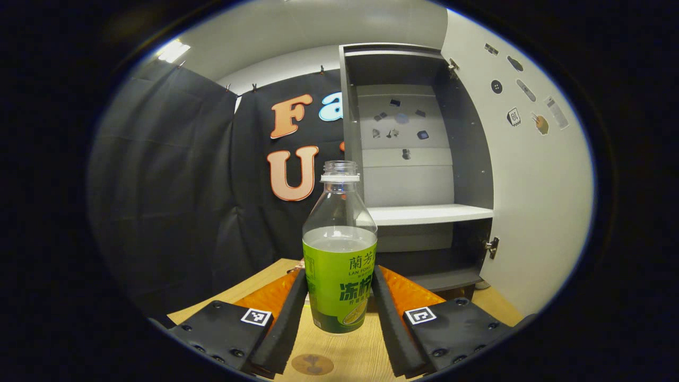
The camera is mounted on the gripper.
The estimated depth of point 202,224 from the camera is 0.688 m.
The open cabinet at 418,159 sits 0.588 m from the camera.
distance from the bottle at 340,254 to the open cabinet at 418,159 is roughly 0.603 m
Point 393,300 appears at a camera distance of 0.084 m.
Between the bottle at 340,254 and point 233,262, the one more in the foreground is the bottle at 340,254.
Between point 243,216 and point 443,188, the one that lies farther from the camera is point 243,216.
